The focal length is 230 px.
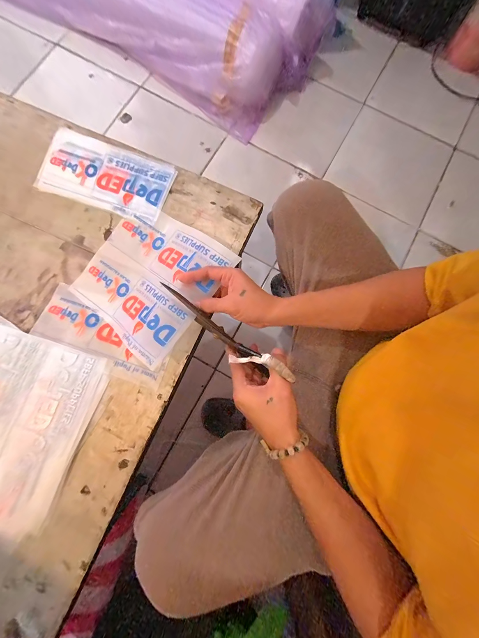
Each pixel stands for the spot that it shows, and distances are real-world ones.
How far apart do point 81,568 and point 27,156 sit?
69.3 cm

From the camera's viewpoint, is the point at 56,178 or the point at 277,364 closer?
the point at 277,364

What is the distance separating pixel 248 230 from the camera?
1.375 ft

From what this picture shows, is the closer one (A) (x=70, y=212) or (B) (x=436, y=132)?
(A) (x=70, y=212)

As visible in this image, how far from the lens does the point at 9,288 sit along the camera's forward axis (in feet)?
1.37

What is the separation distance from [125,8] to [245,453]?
138.4 centimetres

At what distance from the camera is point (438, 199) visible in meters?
1.14

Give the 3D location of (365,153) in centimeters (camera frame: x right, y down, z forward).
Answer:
(58.8, -77.2, 109.1)

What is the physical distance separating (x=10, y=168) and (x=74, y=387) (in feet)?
1.42

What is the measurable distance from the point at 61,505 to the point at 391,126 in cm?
157.2

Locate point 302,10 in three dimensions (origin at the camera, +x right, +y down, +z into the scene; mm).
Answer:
(202, -980, 742)

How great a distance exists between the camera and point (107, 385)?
1.252 ft

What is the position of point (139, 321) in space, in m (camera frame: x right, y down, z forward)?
(-0.157, 0.004, 0.369)

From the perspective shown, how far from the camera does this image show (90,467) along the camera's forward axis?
362 millimetres

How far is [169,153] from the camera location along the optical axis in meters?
0.91

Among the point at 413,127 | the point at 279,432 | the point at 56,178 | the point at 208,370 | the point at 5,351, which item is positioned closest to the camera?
the point at 279,432

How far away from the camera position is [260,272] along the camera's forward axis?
81.2cm

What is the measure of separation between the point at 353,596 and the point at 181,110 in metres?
1.30

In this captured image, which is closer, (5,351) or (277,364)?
(277,364)

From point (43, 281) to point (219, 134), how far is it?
0.81 m

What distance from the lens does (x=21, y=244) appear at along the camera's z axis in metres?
0.43

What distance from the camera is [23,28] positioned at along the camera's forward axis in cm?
88.3

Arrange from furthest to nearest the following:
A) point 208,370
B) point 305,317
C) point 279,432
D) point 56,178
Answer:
point 208,370
point 56,178
point 305,317
point 279,432
